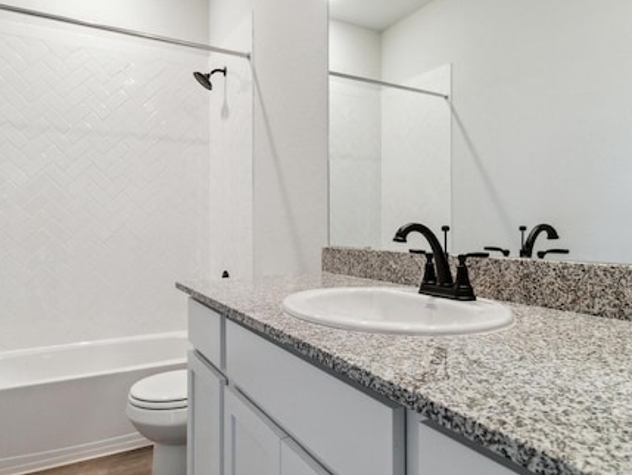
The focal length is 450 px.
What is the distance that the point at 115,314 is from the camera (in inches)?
110

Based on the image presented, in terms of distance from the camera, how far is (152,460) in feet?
6.67

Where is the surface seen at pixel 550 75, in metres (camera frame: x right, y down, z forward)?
(0.54, -0.37, 1.05)

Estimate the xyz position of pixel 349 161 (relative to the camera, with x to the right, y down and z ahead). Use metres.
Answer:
(0.13, -0.29, 1.71)

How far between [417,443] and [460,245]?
0.82m

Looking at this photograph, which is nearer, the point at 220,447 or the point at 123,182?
the point at 220,447

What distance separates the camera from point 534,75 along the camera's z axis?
109 centimetres

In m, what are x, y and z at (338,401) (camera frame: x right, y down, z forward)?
(0.03, 0.24, 0.66)

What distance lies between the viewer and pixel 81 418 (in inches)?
83.4

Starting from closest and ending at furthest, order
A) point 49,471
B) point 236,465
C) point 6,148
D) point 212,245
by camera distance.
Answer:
point 236,465
point 49,471
point 6,148
point 212,245

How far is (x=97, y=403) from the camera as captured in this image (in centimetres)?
216

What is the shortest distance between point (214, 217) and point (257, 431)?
224 centimetres

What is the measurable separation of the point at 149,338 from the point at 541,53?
2625 mm

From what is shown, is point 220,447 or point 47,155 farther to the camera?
point 47,155

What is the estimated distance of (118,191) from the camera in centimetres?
282

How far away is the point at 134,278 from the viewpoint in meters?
2.87

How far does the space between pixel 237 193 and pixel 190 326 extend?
130cm

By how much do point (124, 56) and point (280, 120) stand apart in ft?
4.61

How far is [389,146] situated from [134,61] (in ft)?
6.90

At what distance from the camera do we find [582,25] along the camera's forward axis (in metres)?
0.98

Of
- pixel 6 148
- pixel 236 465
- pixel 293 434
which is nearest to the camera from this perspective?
pixel 293 434

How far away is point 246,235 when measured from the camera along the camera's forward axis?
2514 millimetres
